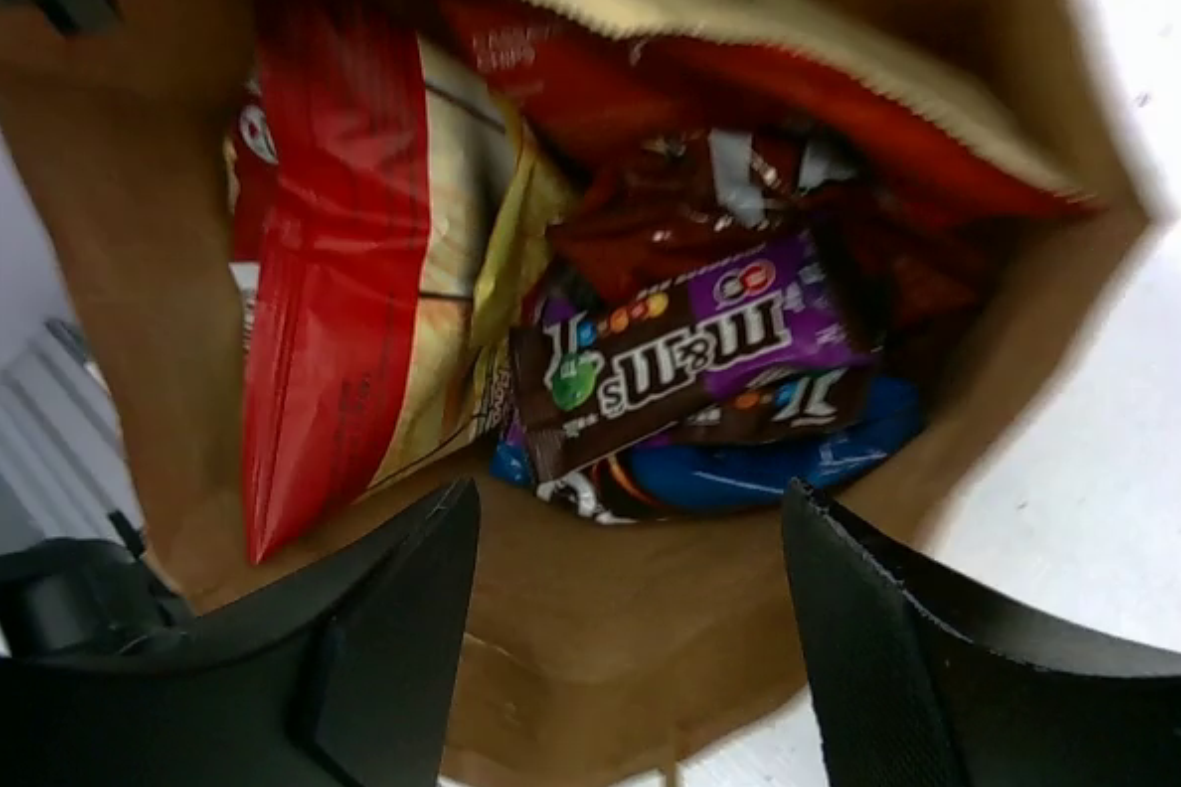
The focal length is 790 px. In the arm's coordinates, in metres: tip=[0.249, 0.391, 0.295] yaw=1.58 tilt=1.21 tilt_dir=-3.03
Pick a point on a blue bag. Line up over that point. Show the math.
Blue bag: at (746, 458)
Spot straight below the gripper: (715, 550)
Error right in the image ~ 0.011 m
Error up in the image ~ 0.029 m
Image right, in the arm's axes = (cos(yaw), sin(yaw)) = (cos(1.58), sin(1.58)) = (-0.009, 1.000)
Image up, in the arm's axes = (-sin(yaw), cos(yaw)) = (-1.000, -0.009)
Move = error right * image right + error up * image up = 0.011 * (-0.009, 1.000) + 0.029 * (-1.000, -0.009) = (-0.029, 0.011) m
Target = tip + move = (0.249, 0.391) + (-0.029, 0.011) = (0.220, 0.402) m
Distance to move = sqrt((-0.029)**2 + 0.011**2) = 0.031 m
Lined up already (within 0.02 m)? 0.031 >= 0.02, so no
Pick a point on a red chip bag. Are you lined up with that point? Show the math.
Red chip bag: at (338, 239)
Spot straight below the gripper: (715, 550)
Error right in the image ~ -0.085 m
Error up in the image ~ 0.074 m
Image right, in the arm's axes = (cos(yaw), sin(yaw)) = (cos(1.58), sin(1.58)) = (-0.009, 1.000)
Image up, in the arm's axes = (-sin(yaw), cos(yaw)) = (-1.000, -0.009)
Move = error right * image right + error up * image up = -0.085 * (-0.009, 1.000) + 0.074 * (-1.000, -0.009) = (-0.073, -0.086) m
Target = tip + move = (0.249, 0.391) + (-0.073, -0.086) = (0.176, 0.305) m
Distance to move = sqrt((-0.073)**2 + (-0.086)**2) = 0.113 m
Lined up (within 0.02 m)? 0.113 >= 0.02, so no
